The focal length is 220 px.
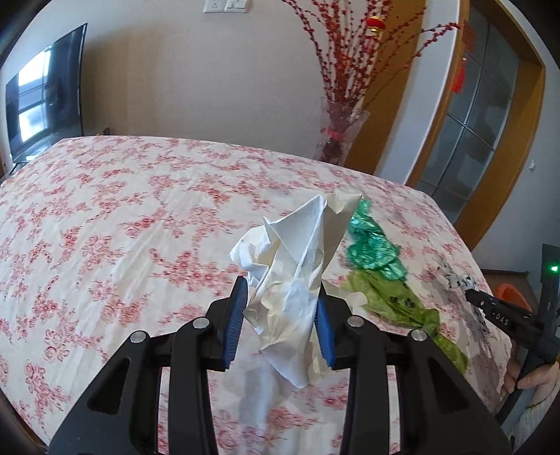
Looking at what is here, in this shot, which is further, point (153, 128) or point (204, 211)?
point (153, 128)

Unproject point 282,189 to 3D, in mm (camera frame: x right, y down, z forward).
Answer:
(6, -60, 341)

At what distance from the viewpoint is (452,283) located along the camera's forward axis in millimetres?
250

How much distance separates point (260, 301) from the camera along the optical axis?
0.100 meters

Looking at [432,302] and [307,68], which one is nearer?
[432,302]

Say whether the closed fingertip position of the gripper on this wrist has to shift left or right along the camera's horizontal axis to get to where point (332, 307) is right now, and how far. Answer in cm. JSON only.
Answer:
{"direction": "right", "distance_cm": 2.3}

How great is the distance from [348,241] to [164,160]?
34.4cm

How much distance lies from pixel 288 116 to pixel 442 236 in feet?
2.293

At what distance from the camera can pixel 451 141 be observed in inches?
39.99

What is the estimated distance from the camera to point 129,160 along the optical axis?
330 millimetres

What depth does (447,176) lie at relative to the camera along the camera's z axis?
1186 millimetres

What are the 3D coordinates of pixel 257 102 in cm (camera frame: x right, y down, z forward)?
(-8.4, -49.2, 74.6)

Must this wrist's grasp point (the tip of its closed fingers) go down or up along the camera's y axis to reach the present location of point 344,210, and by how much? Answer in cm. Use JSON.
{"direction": "up", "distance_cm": 4.3}

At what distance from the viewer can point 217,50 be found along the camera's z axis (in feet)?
1.941

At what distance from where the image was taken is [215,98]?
72.8cm

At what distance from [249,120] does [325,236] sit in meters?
0.831

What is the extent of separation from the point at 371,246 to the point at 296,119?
0.704 metres

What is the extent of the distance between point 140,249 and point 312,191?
10.73 inches

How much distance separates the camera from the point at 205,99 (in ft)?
2.390

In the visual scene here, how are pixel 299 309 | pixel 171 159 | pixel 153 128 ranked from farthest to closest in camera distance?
pixel 153 128
pixel 171 159
pixel 299 309

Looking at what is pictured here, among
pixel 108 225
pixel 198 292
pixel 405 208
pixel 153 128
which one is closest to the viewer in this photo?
pixel 198 292

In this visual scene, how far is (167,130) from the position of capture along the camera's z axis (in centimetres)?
80.7

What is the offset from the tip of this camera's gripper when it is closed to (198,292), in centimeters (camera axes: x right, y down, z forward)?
(-7.2, 2.3, 4.8)

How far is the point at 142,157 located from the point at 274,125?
1.944ft

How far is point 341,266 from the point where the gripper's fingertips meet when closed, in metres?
0.130

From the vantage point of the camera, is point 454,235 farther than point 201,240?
Yes

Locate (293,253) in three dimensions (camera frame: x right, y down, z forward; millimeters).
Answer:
(7, 13, 104)
